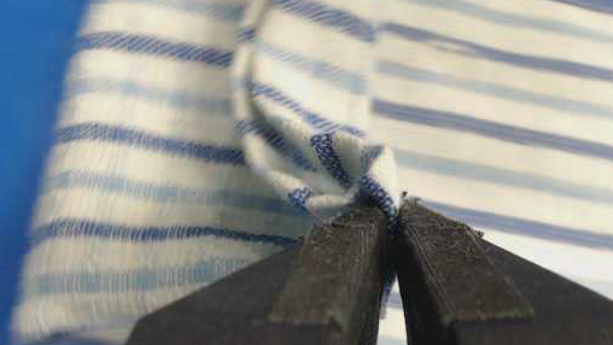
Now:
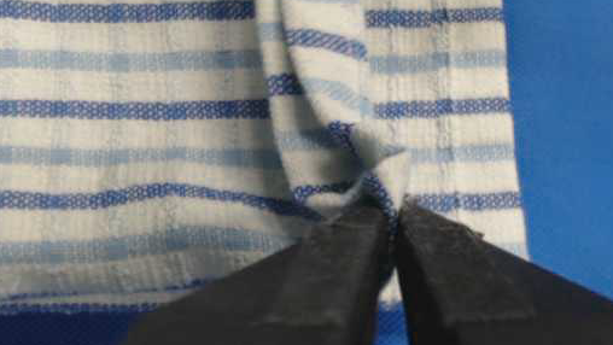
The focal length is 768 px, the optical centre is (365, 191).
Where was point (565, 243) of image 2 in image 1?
out of view
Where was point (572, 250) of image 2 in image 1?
out of view
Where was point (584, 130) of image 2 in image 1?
out of view
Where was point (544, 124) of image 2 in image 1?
out of view
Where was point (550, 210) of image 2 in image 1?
out of view
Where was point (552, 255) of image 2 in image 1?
out of view
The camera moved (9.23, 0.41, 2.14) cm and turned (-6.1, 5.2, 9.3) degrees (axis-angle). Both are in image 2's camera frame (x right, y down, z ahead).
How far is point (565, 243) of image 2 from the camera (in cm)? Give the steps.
Same point in image 1: out of view, so can't triangulate
Depth by eye ≈ 20.3 cm
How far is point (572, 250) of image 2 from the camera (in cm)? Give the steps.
Same point in image 1: out of view, so can't triangulate
Depth by eye ≈ 20.3 cm
